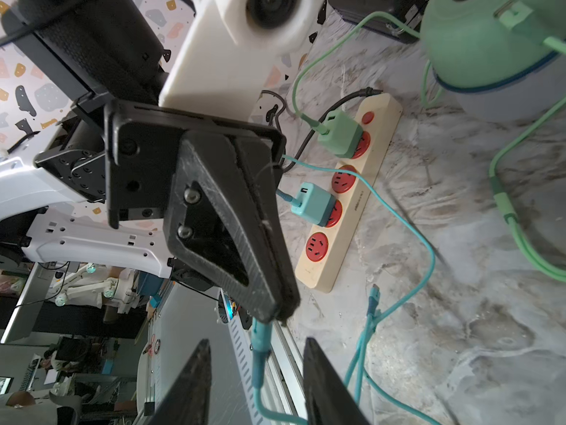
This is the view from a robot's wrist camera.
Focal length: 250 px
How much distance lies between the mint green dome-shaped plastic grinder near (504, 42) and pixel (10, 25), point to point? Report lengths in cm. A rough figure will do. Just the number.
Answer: 30
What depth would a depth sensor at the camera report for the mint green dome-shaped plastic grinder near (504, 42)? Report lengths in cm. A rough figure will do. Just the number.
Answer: 18
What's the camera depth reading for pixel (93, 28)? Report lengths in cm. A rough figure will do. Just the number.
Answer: 13
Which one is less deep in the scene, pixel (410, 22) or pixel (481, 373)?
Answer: pixel (481, 373)
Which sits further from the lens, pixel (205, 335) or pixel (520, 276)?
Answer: pixel (205, 335)
